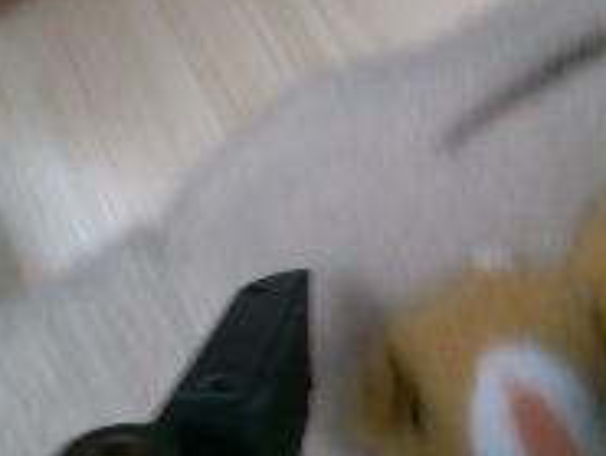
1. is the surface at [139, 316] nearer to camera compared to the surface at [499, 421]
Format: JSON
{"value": false}
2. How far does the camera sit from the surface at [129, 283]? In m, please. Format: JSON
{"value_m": 0.164}
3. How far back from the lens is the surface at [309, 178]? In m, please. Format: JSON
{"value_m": 0.145}
